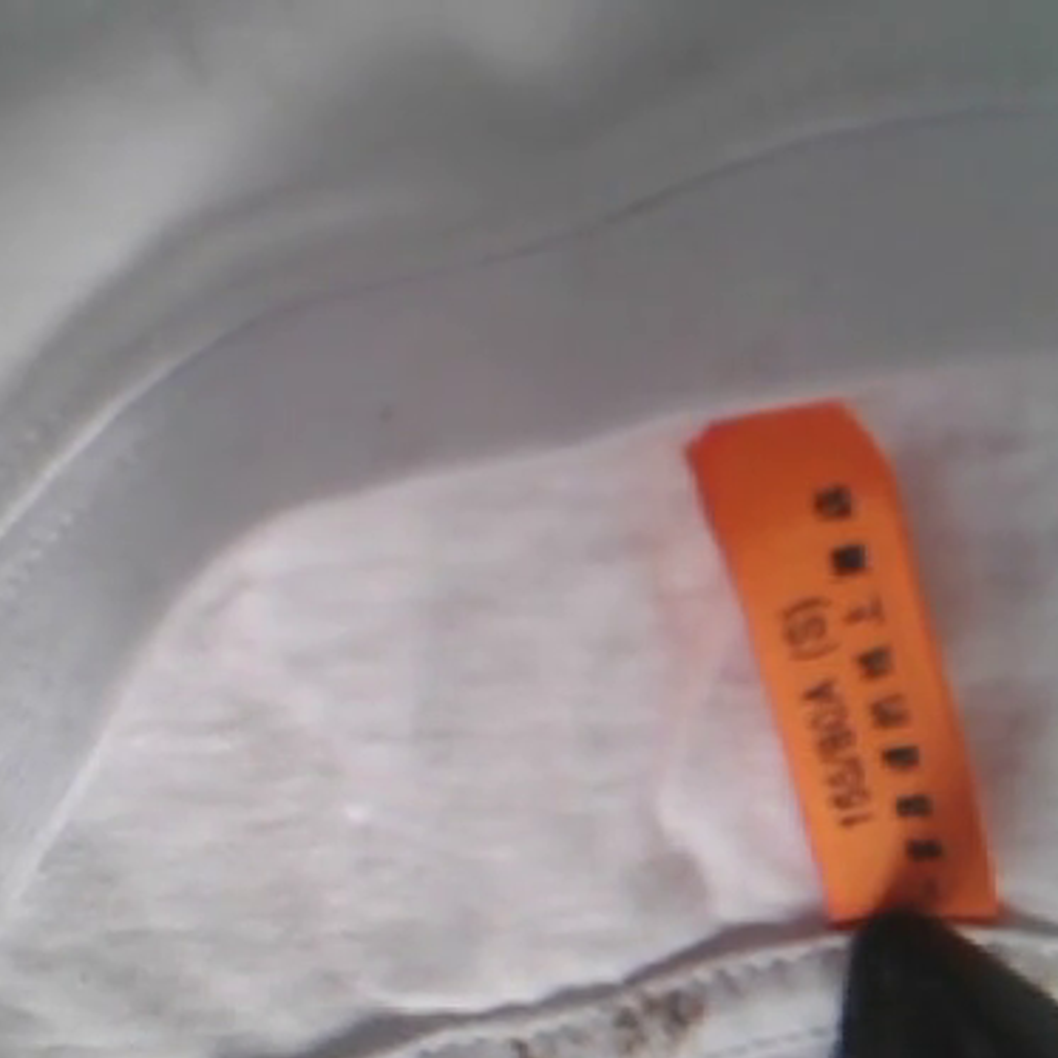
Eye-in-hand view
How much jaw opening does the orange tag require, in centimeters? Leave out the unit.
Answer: 1.3
